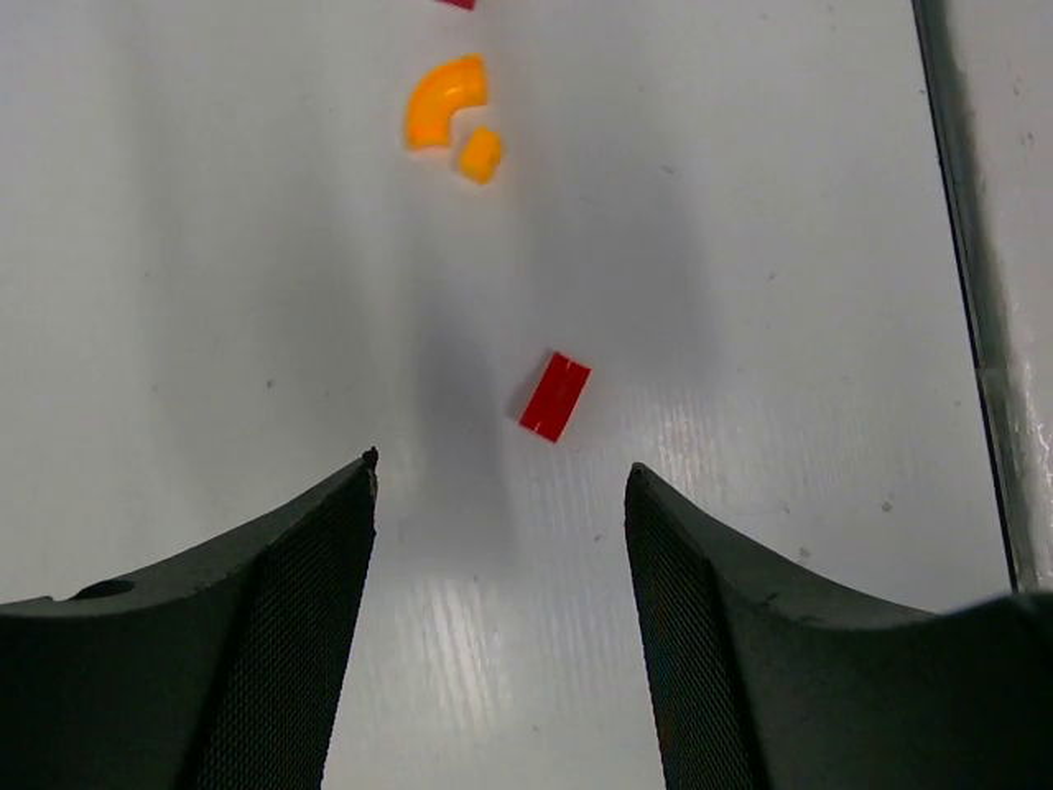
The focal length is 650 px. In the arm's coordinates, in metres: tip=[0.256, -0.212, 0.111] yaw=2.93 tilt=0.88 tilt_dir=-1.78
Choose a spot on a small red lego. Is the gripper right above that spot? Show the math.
Small red lego: pixel (547, 415)
Going straight down, the gripper lands at: (509, 442)
Gap right in the image: about 0.014 m
Gap up in the image: about 0.011 m
Image right, in the arm's axes = (cos(yaw), sin(yaw)) = (cos(2.93), sin(2.93)) = (-0.978, 0.210)
Image up, in the arm's axes = (-sin(yaw), cos(yaw)) = (-0.210, -0.978)
Move = gap right * image right + gap up * image up = 0.014 * (-0.978, 0.210) + 0.011 * (-0.210, -0.978) = (-0.016, -0.008) m
Goal = tip + move = (0.256, -0.212) + (-0.016, -0.008) = (0.240, -0.220) m
Length of the move = sqrt((-0.016)^2 + (-0.008)^2) = 0.018 m
Lined up (within 0.02 m)? 0.018 < 0.02, so yes
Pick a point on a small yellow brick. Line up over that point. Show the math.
Small yellow brick: pixel (481, 157)
Going straight down, the gripper lands at: (509, 442)
Gap right in the image: about -0.012 m
Gap up in the image: about 0.108 m
Image right, in the arm's axes = (cos(yaw), sin(yaw)) = (cos(2.93), sin(2.93)) = (-0.978, 0.210)
Image up, in the arm's axes = (-sin(yaw), cos(yaw)) = (-0.210, -0.978)
Move = gap right * image right + gap up * image up = -0.012 * (-0.978, 0.210) + 0.108 * (-0.210, -0.978) = (-0.011, -0.108) m
Goal = tip + move = (0.256, -0.212) + (-0.011, -0.108) = (0.245, -0.320) m
Length of the move = sqrt((-0.011)^2 + (-0.108)^2) = 0.109 m
Lined up to begin with (within 0.02 m)? 0.109 >= 0.02, so no
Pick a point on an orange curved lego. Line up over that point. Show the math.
Orange curved lego: pixel (454, 86)
Going straight down, the gripper lands at: (509, 442)
Gap right in the image: about -0.023 m
Gap up in the image: about 0.137 m
Image right, in the arm's axes = (cos(yaw), sin(yaw)) = (cos(2.93), sin(2.93)) = (-0.978, 0.210)
Image up, in the arm's axes = (-sin(yaw), cos(yaw)) = (-0.210, -0.978)
Move = gap right * image right + gap up * image up = -0.023 * (-0.978, 0.210) + 0.137 * (-0.210, -0.978) = (-0.006, -0.139) m
Goal = tip + move = (0.256, -0.212) + (-0.006, -0.139) = (0.250, -0.351) m
Length of the move = sqrt((-0.006)^2 + (-0.139)^2) = 0.139 m
Lined up to begin with (within 0.02 m)? 0.139 >= 0.02, so no
